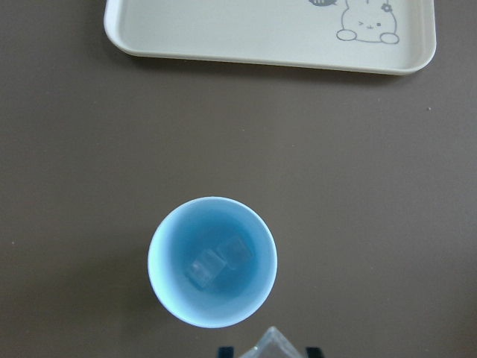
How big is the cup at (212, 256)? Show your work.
Actual size ≈ 7.3 cm
Edges: (212, 197), (212, 327)
Apparent size = 327 - 197 = 130 px
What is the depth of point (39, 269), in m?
0.28
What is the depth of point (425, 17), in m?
0.33
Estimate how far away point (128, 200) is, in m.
0.30
